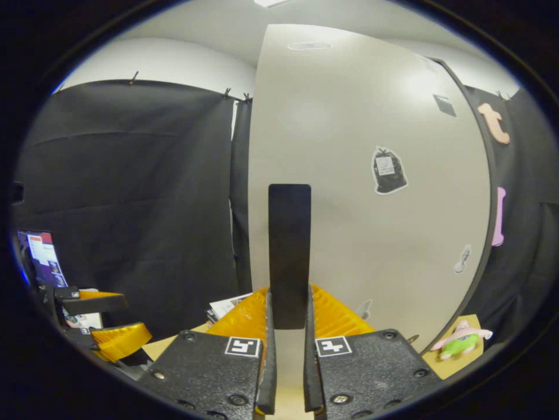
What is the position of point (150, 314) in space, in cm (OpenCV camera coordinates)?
(-59.2, 52.5, 55.7)

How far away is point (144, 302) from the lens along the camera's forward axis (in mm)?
563

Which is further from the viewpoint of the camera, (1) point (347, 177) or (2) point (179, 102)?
(2) point (179, 102)

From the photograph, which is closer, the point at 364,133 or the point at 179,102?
the point at 364,133

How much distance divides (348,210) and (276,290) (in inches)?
3.78

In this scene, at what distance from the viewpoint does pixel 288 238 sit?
126 millimetres

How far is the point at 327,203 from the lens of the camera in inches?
6.31

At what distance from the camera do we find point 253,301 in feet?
0.378

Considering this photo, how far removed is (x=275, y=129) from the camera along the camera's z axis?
0.168 m

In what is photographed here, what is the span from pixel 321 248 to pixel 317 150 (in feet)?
0.332

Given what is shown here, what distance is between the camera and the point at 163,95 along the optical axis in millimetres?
591

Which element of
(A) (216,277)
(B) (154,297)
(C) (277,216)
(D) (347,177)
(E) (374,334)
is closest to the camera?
(E) (374,334)

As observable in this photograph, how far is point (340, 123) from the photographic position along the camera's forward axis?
15.3 centimetres

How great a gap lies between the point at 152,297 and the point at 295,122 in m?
0.909

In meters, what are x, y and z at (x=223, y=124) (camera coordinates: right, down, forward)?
(-0.284, -0.488, 0.822)

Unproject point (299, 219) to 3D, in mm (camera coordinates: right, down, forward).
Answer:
(13, 7, 124)

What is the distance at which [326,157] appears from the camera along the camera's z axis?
158 mm

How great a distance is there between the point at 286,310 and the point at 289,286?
2.6 cm

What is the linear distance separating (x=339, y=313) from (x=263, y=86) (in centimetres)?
24.8

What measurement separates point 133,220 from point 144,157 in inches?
11.79

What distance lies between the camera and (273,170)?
0.560 feet

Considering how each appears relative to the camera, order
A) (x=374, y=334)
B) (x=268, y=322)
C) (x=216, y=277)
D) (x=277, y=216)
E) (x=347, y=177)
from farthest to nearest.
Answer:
(x=216, y=277), (x=347, y=177), (x=277, y=216), (x=268, y=322), (x=374, y=334)

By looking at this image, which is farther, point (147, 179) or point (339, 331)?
point (147, 179)
